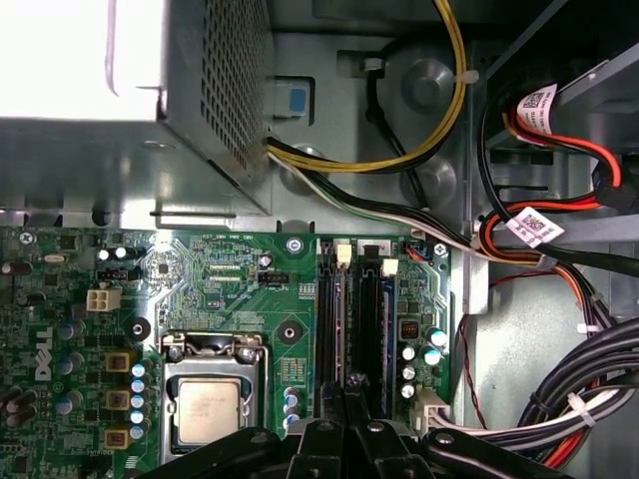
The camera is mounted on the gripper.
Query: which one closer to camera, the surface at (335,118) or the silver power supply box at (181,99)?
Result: Going with the silver power supply box at (181,99).
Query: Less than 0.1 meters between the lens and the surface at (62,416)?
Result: no
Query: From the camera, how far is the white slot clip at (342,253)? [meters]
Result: Its depth is about 0.191 meters.
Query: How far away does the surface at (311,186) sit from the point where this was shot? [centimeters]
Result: Around 19.1 centimeters.
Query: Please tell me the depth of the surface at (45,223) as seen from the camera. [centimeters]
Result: Depth: 20.1 centimeters.
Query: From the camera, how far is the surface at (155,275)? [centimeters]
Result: 19.7 centimeters.
